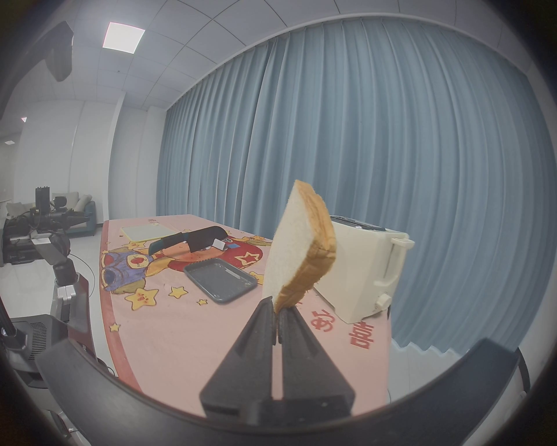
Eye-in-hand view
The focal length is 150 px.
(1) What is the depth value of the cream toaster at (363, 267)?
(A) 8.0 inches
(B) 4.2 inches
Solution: A
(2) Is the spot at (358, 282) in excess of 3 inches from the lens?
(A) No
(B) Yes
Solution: B
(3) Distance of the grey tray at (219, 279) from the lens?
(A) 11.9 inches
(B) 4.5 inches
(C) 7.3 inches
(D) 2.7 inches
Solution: A
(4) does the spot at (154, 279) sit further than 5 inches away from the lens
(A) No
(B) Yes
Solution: B
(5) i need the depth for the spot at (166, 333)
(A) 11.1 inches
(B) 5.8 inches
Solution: B
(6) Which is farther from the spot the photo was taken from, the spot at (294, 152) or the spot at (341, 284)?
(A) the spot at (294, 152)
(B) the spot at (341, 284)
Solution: A
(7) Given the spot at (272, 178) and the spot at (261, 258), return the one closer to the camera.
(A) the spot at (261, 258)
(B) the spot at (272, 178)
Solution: A
